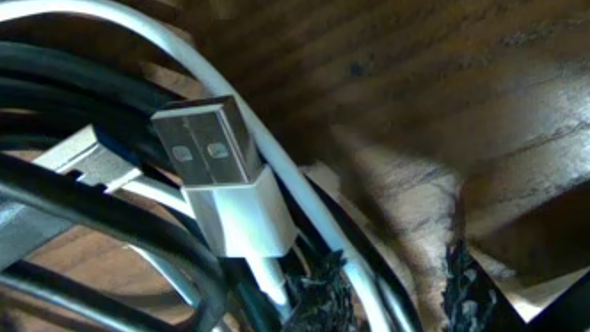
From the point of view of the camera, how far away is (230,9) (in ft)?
0.277

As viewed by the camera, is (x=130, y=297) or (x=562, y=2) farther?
(x=130, y=297)

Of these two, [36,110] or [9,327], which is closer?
[36,110]

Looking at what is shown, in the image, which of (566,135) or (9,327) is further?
(9,327)

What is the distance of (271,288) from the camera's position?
92mm

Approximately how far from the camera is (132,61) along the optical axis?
9.6cm

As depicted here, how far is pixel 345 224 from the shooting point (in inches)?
3.76

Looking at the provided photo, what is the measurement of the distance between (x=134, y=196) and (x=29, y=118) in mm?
22

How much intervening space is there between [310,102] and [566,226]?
0.147ft

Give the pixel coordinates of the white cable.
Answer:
(79, 4)

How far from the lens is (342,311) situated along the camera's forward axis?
0.096m

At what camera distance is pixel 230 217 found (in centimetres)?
8.7

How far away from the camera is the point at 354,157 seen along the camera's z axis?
0.304 ft

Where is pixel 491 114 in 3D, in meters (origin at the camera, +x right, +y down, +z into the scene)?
(0.028, -0.007, 0.080)

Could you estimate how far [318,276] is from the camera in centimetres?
9.6

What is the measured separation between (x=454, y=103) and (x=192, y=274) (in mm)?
48

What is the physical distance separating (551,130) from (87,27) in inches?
2.90

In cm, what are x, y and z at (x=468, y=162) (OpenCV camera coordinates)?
(2.7, 0.0, 8.6)
